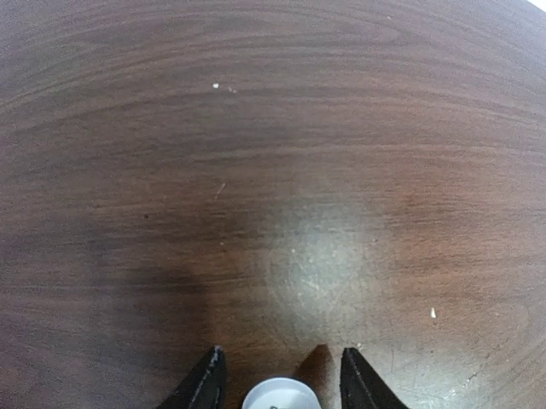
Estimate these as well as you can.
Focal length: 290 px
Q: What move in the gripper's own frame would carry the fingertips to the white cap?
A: 0.003m to the left, 0.017m down, 0.003m back
